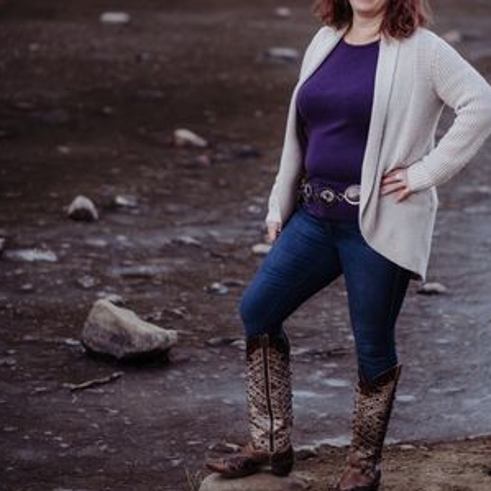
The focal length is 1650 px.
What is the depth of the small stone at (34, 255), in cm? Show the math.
Edges: (3, 254), (57, 255)
Real size: about 24.4 cm
Size in the image = sqrt((57 - 3)^2 + (255 - 254)^2) = 54 px
Distance from the camera = focal length * real size / size in the image = 1650 * 24.4 / 54 = 745.6 cm
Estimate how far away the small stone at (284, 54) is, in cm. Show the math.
Edges: (265, 51), (299, 55)
Real size: about 26.1 cm
Size in the image = sqrt((299 - 265)^2 + (55 - 51)^2) = 34 px
Distance from the camera = focal length * real size / size in the image = 1650 * 26.1 / 34 = 1266.6 cm
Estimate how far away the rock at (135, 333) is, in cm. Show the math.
Edges: (87, 314), (169, 352)
Real size: about 34.7 cm
Size in the image = sqrt((169 - 87)^2 + (352 - 314)^2) = 90 px
Distance from the camera = focal length * real size / size in the image = 1650 * 34.7 / 90 = 636.2 cm
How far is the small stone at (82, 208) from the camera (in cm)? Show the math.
Edges: (65, 211), (98, 211)
Real size: about 16.7 cm
Size in the image = 98 - 65 = 33 px
Distance from the camera = focal length * real size / size in the image = 1650 * 16.7 / 33 = 835.0 cm
